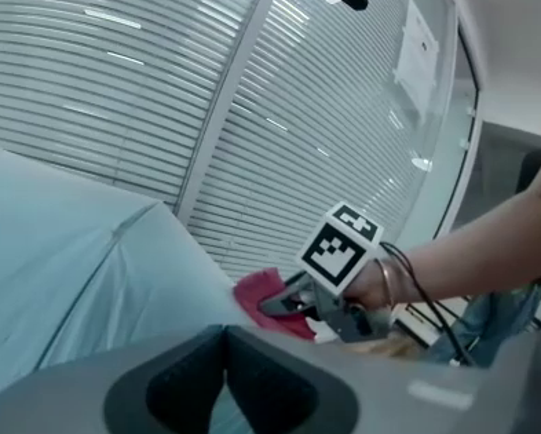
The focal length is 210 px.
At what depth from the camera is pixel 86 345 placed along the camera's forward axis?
92 millimetres

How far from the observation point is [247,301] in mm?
305

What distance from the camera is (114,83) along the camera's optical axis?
0.312 metres

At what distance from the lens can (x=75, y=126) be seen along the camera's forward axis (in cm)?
29.4

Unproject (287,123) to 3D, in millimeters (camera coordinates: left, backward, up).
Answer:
(-54, -575, 264)

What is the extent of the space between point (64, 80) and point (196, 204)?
0.430 metres

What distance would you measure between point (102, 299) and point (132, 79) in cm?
44.9

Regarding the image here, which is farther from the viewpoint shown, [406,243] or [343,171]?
[406,243]

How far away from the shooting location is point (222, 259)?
618 millimetres

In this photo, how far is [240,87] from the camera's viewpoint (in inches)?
18.35

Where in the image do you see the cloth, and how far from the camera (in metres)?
(264, 295), 0.309 metres

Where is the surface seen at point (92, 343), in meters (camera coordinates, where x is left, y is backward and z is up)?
(0.119, -0.096, -0.091)

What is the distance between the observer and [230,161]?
0.525 m

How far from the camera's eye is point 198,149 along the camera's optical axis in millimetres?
443

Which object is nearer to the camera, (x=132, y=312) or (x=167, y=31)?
(x=132, y=312)

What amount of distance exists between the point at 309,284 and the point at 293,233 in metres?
0.492

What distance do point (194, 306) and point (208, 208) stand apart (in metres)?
0.368

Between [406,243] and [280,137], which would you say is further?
[406,243]
